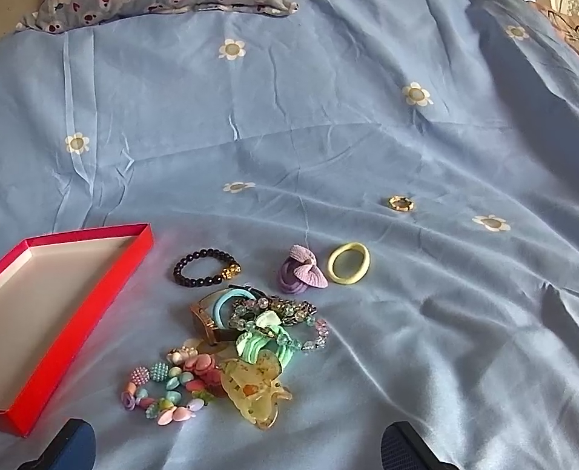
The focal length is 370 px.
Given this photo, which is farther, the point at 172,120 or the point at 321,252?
the point at 172,120

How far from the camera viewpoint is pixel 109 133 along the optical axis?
604 mm

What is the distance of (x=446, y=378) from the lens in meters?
0.195

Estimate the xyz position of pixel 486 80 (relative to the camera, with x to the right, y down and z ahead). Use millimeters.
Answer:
(360, -298, 573)

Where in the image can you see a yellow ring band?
(347, 262)

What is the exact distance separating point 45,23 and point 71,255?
0.584 metres

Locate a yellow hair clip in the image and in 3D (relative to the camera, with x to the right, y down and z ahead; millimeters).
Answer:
[256,387], at (-16, 79, 183)

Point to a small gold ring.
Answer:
(400, 203)

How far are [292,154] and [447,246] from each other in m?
0.306

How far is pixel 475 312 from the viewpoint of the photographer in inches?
9.83

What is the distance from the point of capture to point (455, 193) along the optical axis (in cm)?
46.3

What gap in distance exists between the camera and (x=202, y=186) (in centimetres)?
55.0

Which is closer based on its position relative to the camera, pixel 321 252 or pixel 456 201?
pixel 321 252

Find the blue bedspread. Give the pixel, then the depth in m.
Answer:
[289,114], 0.594 m

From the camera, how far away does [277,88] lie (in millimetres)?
606

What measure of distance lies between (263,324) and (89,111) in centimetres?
58.0

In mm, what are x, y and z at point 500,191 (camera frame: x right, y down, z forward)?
(302, -78, 473)

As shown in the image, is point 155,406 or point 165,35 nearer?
point 155,406

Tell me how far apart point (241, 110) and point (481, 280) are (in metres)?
0.470

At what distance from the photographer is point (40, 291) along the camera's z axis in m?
0.355

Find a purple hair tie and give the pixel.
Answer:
(301, 275)

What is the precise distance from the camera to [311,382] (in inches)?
8.23
